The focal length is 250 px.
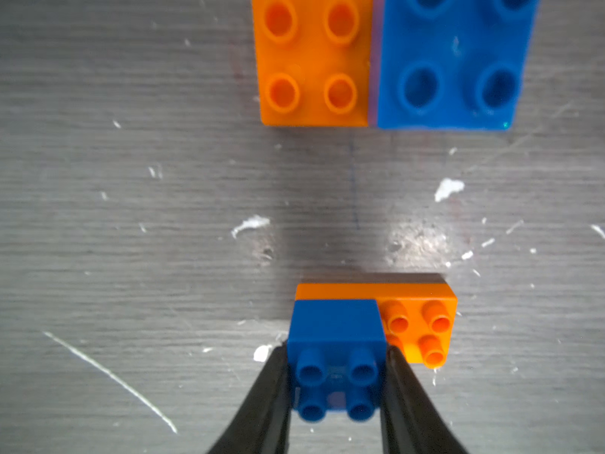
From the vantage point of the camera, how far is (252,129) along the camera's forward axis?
3.34 inches

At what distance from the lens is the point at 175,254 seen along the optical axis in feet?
0.342

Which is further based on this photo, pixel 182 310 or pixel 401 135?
pixel 182 310

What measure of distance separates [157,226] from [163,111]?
0.126 feet

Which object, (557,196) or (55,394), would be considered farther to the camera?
(55,394)

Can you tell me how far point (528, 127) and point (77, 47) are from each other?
14.2 centimetres

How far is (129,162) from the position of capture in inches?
3.66

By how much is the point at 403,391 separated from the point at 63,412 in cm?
16.8

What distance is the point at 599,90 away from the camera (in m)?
0.069

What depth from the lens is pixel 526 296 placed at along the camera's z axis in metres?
0.097

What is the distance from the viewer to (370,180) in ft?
0.284

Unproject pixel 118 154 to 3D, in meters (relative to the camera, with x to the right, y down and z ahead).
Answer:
(-0.061, -0.023, 0.092)

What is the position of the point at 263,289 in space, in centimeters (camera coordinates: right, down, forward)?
(-1.5, 2.3, 10.7)

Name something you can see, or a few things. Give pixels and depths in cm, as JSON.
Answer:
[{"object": "orange brick", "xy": [417, 326], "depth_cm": 9.0}]

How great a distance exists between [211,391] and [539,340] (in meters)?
0.154

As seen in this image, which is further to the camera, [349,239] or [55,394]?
[55,394]

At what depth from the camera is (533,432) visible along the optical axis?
12.5 centimetres

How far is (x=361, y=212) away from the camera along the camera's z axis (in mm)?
91
